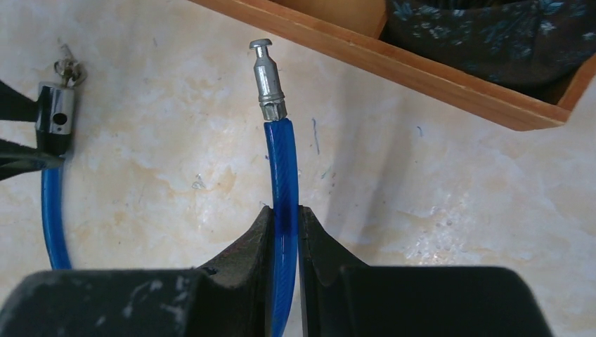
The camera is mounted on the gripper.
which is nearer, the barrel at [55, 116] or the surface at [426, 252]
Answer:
the surface at [426, 252]
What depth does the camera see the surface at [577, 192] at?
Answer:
16.6 cm
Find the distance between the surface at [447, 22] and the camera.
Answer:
11.3 cm
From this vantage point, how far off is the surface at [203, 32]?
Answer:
22.8 cm
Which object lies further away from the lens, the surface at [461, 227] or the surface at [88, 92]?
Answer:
the surface at [88, 92]
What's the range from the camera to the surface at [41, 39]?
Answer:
27.7 cm
